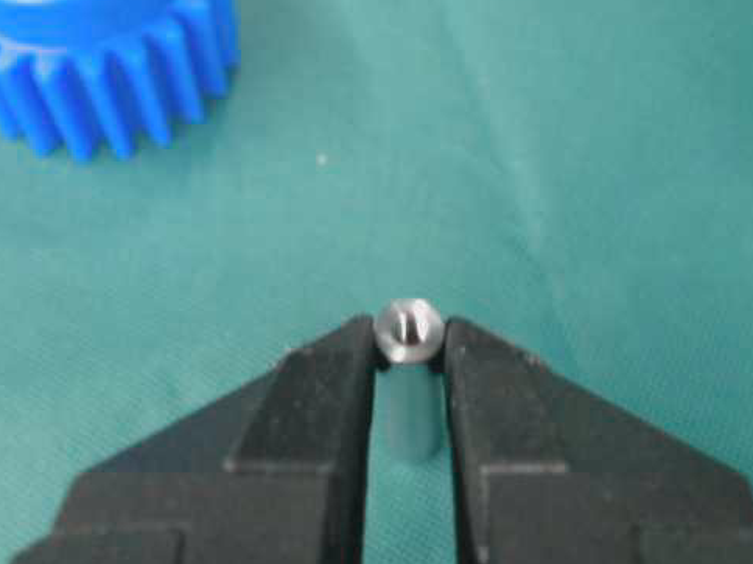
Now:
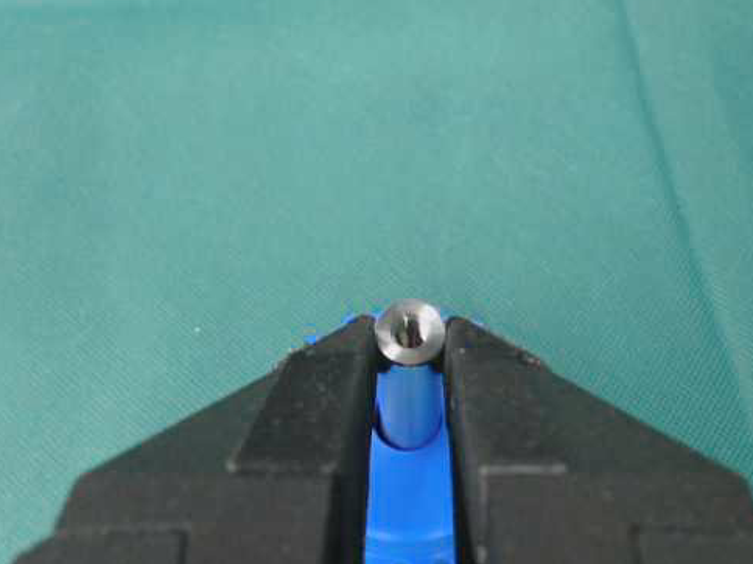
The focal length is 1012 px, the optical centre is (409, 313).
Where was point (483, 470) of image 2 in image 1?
on the gripper
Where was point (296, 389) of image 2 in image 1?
on the gripper
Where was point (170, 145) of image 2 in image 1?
out of view
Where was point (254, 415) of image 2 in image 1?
on the gripper
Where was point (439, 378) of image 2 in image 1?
moved
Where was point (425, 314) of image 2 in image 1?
moved
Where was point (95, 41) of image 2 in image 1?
out of view
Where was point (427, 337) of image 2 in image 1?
moved
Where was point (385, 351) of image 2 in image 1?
moved
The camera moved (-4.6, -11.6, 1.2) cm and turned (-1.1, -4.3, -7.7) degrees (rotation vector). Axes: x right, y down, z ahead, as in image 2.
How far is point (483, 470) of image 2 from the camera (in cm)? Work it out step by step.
Same point in image 1: it moves with the camera, so can't triangulate
Estimated depth ≈ 10.3 cm
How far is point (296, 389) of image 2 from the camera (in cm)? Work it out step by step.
Same point in image 1: it moves with the camera, so can't triangulate
Estimated depth ≈ 11.9 cm
